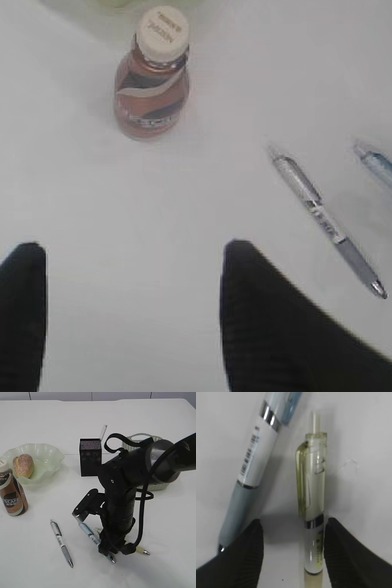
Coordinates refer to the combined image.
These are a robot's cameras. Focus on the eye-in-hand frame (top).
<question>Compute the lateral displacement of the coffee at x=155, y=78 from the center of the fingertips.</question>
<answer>Right by 16 mm</answer>
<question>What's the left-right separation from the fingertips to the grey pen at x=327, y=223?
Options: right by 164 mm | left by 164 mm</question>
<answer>right by 164 mm</answer>
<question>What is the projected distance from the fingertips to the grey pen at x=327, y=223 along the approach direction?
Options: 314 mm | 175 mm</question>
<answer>314 mm</answer>
